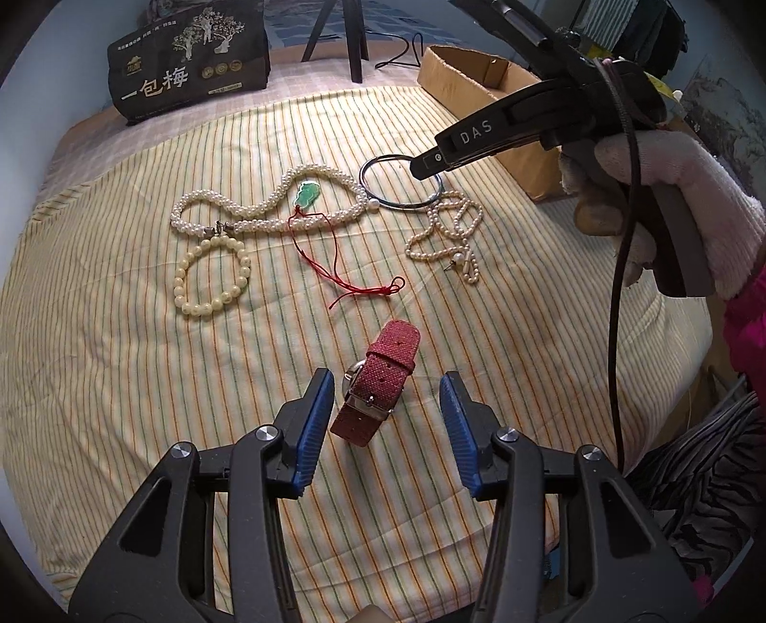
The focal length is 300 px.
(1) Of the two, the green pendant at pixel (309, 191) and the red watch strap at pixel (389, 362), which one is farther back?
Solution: The green pendant.
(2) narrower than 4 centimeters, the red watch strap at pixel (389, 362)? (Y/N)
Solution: Y.
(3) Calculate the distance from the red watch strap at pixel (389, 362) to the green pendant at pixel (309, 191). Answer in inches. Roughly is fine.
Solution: About 6 inches.
